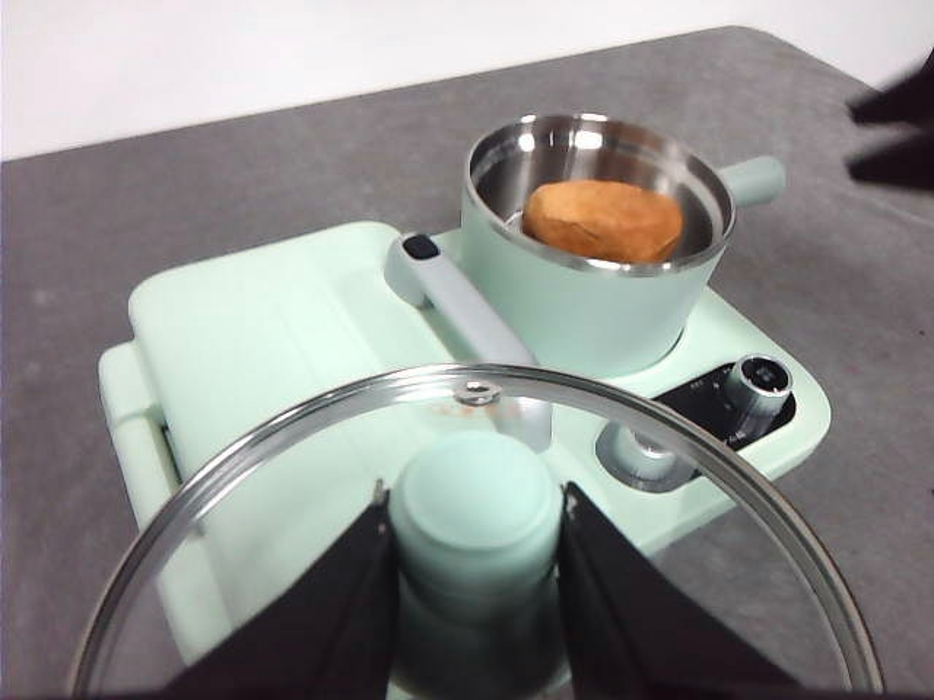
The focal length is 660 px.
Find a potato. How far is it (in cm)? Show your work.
Position in the image: (604, 219)
Opposite edges: (523, 210), (682, 229)
Size in the image = √((682 - 523)² + (229 - 210)²) = 160 px
Actual size ≈ 9.2 cm
Distance from the camera = focal length × actual size / size in the image = 660 × 9.2 / 160 = 37.9 cm
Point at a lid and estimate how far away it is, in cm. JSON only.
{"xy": [467, 541], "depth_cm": 10.2}
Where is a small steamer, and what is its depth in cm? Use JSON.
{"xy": [599, 292], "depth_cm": 34.3}
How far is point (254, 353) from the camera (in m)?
0.341
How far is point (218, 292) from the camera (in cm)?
37.0
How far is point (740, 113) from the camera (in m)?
0.771
